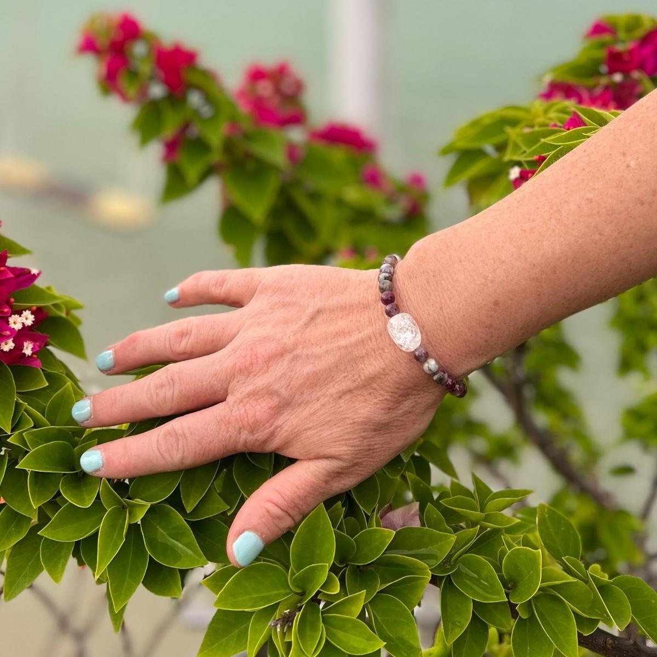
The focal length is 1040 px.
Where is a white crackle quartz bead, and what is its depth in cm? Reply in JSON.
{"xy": [404, 332], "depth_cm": 46.8}
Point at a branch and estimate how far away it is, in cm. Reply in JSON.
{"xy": [545, 437], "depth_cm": 78.2}
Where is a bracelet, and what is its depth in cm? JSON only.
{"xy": [411, 331], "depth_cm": 46.8}
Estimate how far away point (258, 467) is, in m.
0.485
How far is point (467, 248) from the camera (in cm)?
45.8
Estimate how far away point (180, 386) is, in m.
0.469
